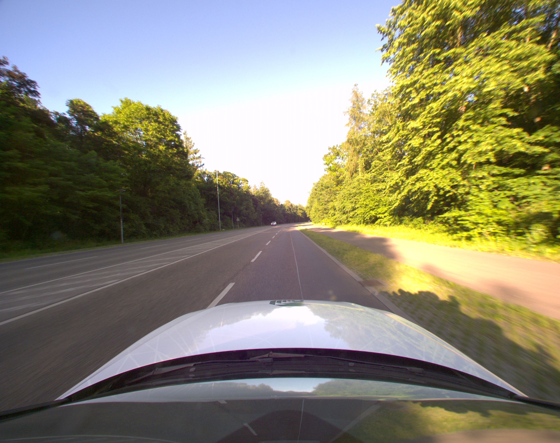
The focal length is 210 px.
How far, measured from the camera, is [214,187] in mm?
50619

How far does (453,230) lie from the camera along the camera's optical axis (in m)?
12.2

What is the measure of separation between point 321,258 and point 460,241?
715cm

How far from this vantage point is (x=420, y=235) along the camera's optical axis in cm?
1293

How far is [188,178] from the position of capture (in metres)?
31.0

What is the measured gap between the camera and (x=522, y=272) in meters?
5.25

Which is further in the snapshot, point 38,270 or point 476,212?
point 476,212

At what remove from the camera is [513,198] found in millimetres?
12955

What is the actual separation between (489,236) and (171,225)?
34308 mm

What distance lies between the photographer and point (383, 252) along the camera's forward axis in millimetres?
9456

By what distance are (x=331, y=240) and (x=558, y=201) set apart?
10143 mm

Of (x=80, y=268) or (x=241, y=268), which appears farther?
(x=80, y=268)

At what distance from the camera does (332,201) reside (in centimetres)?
4964

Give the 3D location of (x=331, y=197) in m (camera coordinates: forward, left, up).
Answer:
(47.71, -10.88, 5.08)

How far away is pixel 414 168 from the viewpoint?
14.6m

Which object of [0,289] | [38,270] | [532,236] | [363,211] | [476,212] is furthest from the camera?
[363,211]

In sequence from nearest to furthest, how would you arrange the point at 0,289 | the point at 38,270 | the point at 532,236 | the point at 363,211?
the point at 0,289, the point at 532,236, the point at 38,270, the point at 363,211

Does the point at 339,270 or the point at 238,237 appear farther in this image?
the point at 238,237

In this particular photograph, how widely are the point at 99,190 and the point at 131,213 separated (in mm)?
7390

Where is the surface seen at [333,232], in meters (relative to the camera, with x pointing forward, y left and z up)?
(24.17, -5.76, -1.44)

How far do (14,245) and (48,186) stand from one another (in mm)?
5032

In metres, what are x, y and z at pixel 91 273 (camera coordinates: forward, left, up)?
(7.00, 6.45, -1.76)

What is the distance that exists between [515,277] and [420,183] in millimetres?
8008
